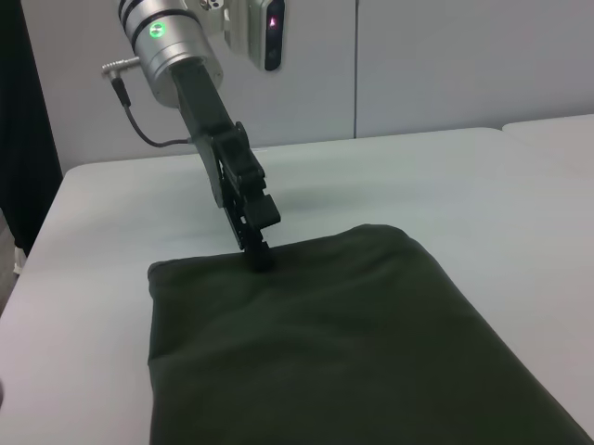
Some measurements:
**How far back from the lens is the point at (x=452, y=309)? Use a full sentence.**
The depth of the point at (x=452, y=309) is 0.410 metres.

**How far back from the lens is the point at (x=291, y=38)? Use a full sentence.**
The depth of the point at (x=291, y=38) is 0.750 metres.

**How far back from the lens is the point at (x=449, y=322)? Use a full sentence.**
The depth of the point at (x=449, y=322) is 0.397 metres.

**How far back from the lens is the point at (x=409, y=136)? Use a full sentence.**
The depth of the point at (x=409, y=136) is 0.817 metres.

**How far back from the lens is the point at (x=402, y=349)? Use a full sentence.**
The depth of the point at (x=402, y=349) is 0.371 metres.

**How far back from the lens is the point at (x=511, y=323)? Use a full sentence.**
The depth of the point at (x=511, y=323) is 0.405 metres.

